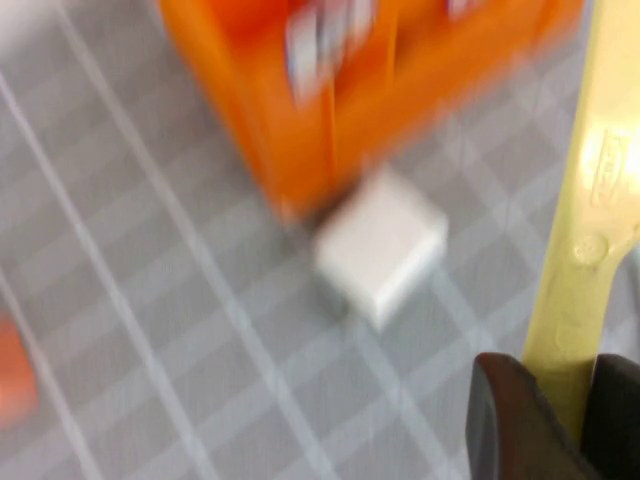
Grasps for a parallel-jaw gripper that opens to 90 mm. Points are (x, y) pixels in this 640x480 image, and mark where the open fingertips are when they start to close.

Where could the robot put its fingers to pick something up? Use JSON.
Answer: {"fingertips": [[327, 310], [425, 192]]}

